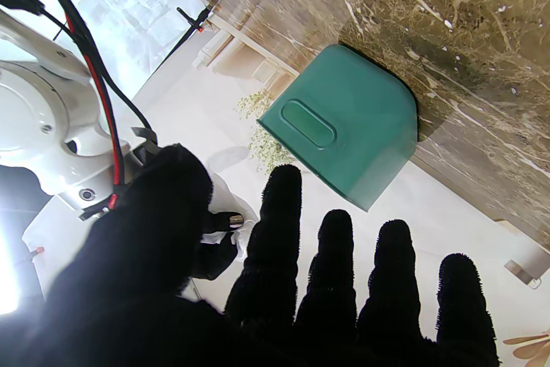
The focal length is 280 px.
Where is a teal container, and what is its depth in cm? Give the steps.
Location: (339, 119)
Opposite edges: (309, 168), (390, 74)
Size in the image = √((390 - 309)² + (168 - 74)²) = 124 px
Actual size ≈ 14.2 cm
Distance = focal length · actual size / size in the image = 280 · 14.2 / 124 = 32.1 cm
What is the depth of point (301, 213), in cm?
72.9
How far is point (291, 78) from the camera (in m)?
0.828
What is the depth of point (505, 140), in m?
0.263
